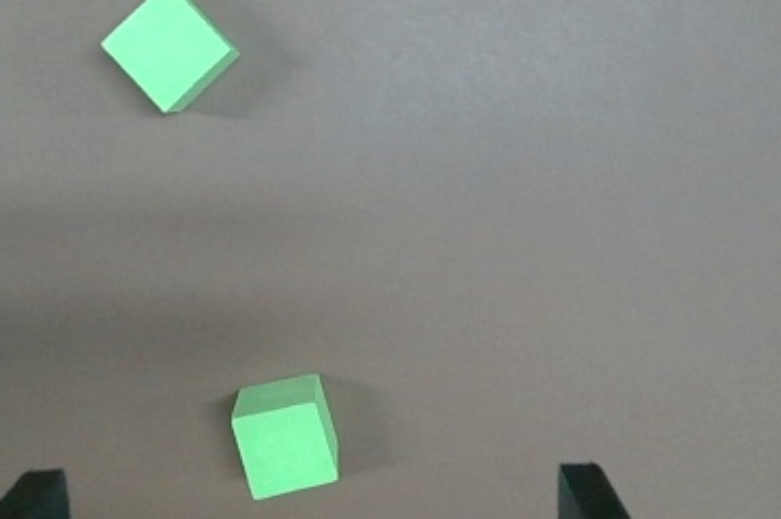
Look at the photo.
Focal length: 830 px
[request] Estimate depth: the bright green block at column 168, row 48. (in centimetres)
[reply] Approximately 53.1 cm.
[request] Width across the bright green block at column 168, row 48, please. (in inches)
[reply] I'd say 2.6 in.
